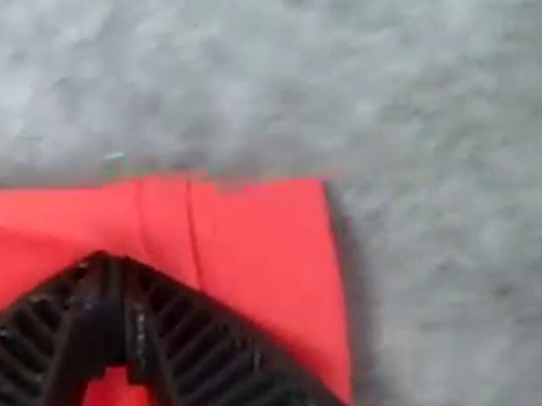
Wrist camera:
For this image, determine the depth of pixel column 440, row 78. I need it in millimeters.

136 millimeters

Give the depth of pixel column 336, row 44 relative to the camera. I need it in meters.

0.135 meters

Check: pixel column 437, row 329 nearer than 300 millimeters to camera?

yes

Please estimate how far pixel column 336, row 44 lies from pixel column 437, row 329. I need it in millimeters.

52 millimeters

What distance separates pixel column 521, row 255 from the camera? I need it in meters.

0.142 meters

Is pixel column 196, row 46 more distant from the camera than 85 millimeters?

yes

